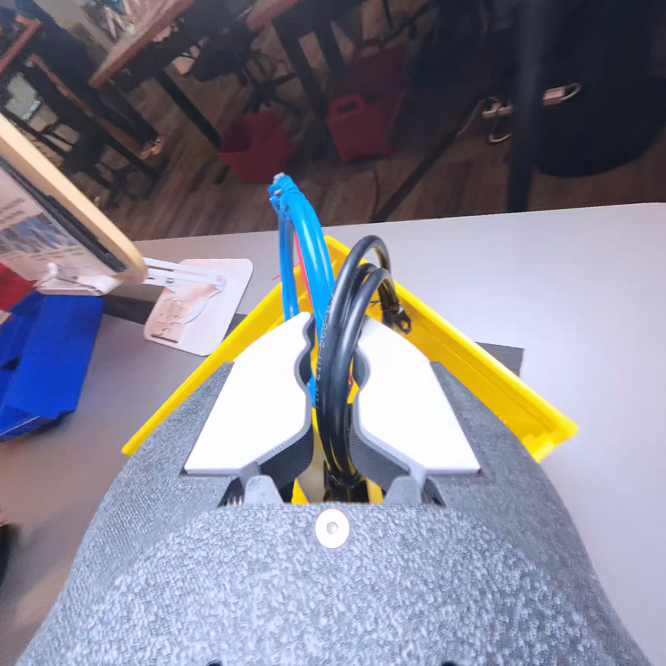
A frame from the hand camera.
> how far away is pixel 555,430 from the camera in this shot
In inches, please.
around 5.2 inches
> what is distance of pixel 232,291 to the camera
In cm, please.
around 44.2 centimetres
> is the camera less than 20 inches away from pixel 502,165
nope
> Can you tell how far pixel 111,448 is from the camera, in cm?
around 44.6 centimetres
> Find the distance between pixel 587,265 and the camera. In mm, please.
around 233 millimetres
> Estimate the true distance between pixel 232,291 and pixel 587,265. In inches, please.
around 16.8 inches
